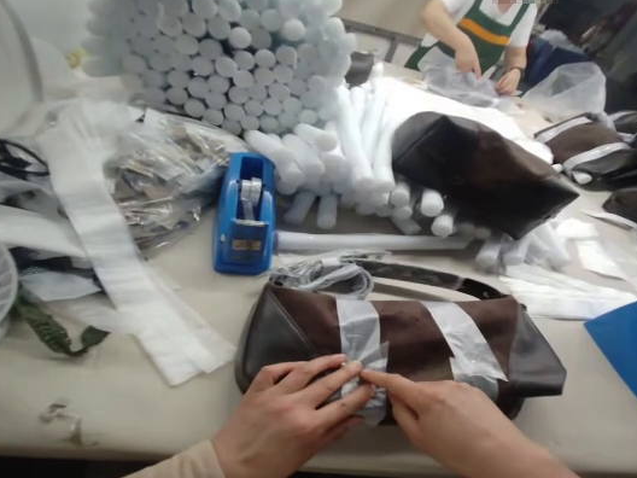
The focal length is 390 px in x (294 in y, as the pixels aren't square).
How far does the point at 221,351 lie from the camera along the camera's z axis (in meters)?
0.39

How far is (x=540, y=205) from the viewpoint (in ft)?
1.86

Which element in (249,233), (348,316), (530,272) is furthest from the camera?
(530,272)

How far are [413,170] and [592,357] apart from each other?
44.3 cm

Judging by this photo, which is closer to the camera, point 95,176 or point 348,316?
point 348,316

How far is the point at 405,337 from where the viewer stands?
0.38 meters

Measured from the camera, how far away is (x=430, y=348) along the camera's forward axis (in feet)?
1.22

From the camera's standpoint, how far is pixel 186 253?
0.51 metres

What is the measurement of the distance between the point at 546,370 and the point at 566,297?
0.929 feet

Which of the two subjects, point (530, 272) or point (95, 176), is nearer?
point (95, 176)

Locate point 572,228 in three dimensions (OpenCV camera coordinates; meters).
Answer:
(0.544, -0.029, 0.795)

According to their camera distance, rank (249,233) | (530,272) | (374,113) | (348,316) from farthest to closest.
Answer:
(374,113) → (530,272) → (249,233) → (348,316)

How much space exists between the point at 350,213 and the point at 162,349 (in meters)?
0.40

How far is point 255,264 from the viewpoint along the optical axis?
0.48 m

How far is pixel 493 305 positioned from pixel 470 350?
93 millimetres

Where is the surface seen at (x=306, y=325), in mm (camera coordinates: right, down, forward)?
(-12, 113, 369)

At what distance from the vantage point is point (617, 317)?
1.710 feet

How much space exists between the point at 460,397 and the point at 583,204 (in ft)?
2.90

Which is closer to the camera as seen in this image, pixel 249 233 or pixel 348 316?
pixel 348 316

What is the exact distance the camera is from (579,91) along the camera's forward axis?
1.59 metres

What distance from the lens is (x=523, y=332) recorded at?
1.374 ft

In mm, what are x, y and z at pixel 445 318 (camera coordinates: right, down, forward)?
(139, 115, 401)

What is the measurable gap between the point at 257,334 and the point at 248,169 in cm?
31.3
